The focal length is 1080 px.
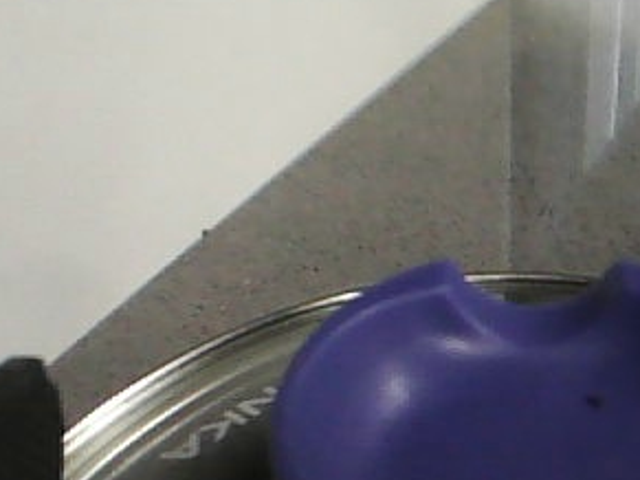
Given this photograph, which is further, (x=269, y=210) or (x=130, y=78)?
(x=269, y=210)

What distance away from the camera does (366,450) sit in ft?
0.432

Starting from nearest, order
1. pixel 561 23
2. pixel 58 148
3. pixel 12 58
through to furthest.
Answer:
pixel 12 58
pixel 58 148
pixel 561 23

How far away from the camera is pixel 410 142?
1.899 ft

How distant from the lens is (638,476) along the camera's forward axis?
0.409ft

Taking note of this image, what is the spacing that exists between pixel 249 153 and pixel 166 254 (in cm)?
7.0

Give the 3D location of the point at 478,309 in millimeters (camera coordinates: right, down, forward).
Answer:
(22, 10, 148)

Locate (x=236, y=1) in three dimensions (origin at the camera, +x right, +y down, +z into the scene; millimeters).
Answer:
(-38, -108, 493)

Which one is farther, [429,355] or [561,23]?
[561,23]

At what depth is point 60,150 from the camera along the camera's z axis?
42.2 cm

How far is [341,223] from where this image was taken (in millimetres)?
519

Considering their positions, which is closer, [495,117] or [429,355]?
[429,355]

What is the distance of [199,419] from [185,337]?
0.744 ft

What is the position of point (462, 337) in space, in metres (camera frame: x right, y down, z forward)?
(0.019, 0.013, 0.146)

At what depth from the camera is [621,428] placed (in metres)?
0.131

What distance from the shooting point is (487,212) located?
20.41 inches

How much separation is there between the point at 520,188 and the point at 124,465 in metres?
0.349

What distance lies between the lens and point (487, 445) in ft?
0.436

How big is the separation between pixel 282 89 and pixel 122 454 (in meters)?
0.343

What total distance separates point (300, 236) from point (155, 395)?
27.9 centimetres

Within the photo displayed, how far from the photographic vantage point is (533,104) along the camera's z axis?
608 millimetres

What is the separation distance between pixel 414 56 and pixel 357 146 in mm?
113

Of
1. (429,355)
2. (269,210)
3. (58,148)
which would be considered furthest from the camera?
(269,210)
